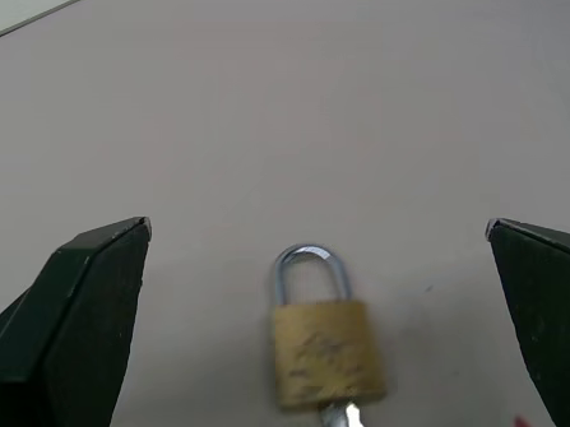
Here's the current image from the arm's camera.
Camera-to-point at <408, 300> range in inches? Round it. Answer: 5
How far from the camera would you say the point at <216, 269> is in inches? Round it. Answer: 5
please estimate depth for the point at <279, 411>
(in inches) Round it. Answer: 4
